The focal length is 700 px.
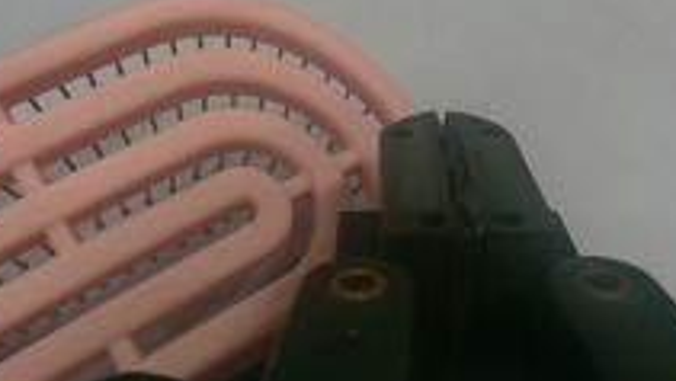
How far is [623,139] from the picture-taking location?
5.90 inches

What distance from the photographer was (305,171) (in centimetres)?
10.6

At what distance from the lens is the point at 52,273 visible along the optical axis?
0.307ft

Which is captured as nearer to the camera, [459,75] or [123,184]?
[123,184]

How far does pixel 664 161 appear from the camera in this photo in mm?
147

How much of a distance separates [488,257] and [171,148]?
0.049 m

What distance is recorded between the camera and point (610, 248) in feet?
0.453

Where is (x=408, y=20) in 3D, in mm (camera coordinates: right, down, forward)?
(17, -41, 167)

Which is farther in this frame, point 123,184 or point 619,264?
point 123,184

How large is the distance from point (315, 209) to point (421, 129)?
0.78 inches

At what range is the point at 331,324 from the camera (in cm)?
6.7

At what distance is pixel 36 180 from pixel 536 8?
0.123 meters

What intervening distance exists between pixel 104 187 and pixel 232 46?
0.161 feet

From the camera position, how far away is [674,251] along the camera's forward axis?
13.7 centimetres

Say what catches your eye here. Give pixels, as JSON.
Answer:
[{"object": "pink hairbrush", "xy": [30, 260]}]

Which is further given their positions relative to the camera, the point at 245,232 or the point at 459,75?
the point at 459,75

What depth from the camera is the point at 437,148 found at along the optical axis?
0.322 ft

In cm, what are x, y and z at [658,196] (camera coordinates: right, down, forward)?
(6.8, 0.1, 14.3)
